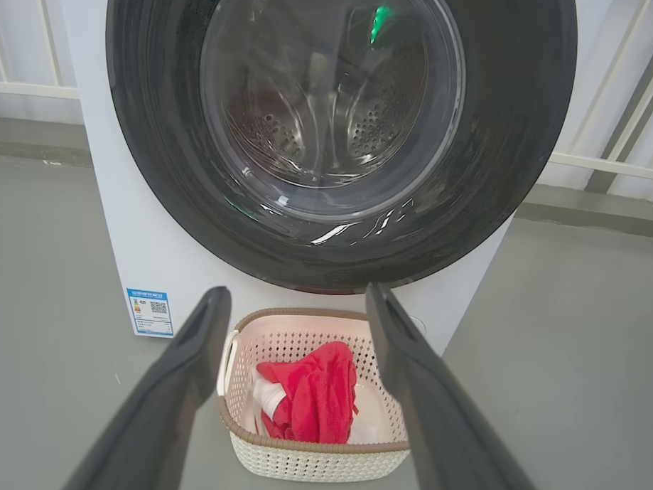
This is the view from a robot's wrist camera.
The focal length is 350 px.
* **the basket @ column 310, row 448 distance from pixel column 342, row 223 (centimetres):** 29.0
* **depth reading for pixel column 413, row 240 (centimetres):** 48.6
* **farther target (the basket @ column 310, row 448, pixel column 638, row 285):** pixel column 638, row 285
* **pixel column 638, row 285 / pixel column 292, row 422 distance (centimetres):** 128.6
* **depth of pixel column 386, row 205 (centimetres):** 48.6
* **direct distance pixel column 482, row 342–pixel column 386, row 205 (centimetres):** 50.8
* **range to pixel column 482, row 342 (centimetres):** 80.3
